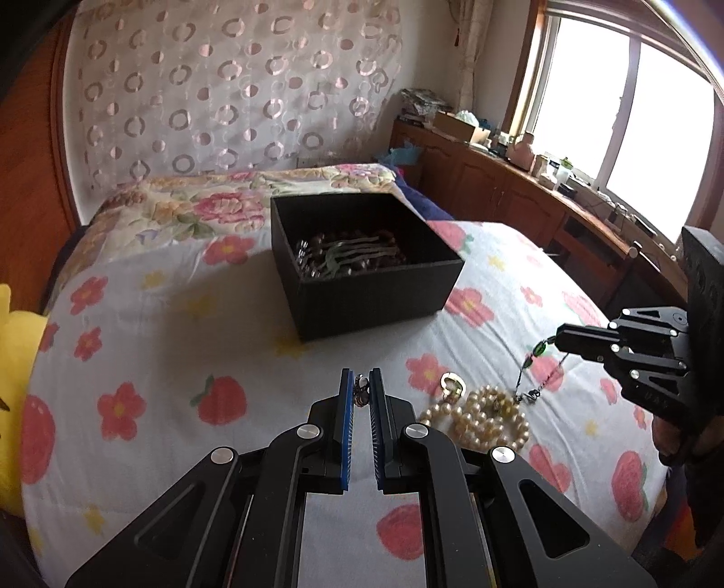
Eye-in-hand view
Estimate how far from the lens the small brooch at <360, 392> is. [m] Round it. about 0.12 metres
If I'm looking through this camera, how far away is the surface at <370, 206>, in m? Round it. about 0.27 metres
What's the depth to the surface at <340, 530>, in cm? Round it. about 11 centimetres
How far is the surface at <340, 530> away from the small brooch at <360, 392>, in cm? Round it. about 8 centimetres
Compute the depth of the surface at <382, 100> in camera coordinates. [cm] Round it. about 167 centimetres
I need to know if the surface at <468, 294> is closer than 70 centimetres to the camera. yes
